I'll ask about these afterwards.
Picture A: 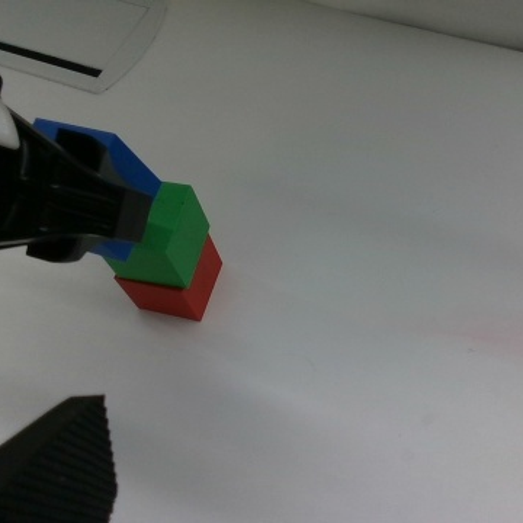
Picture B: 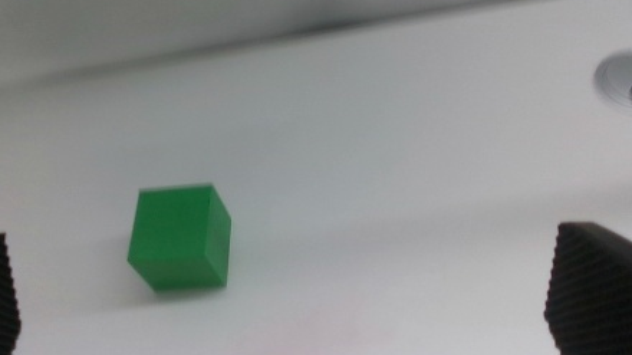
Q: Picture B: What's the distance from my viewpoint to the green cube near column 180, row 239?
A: 397 mm
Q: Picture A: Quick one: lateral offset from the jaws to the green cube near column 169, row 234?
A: left by 96 mm
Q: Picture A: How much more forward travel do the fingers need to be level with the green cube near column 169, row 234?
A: 280 mm
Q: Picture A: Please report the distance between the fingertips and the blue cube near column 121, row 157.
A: 287 mm
